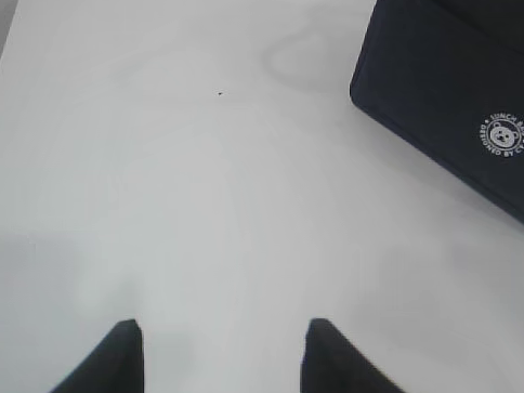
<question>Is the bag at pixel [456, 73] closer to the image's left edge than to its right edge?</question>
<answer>No.</answer>
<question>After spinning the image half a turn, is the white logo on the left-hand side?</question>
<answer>Yes.</answer>
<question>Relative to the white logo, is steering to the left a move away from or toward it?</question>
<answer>Away from.</answer>
